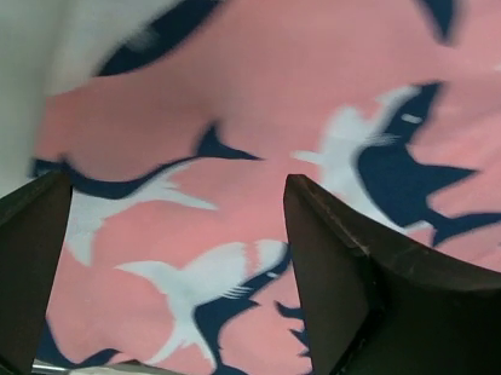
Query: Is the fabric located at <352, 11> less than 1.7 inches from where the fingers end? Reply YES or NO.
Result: NO
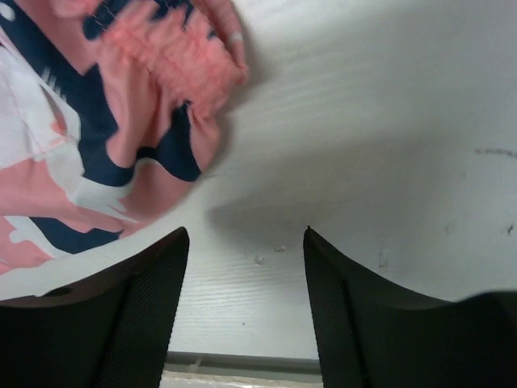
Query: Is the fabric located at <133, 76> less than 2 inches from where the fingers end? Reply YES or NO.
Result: NO
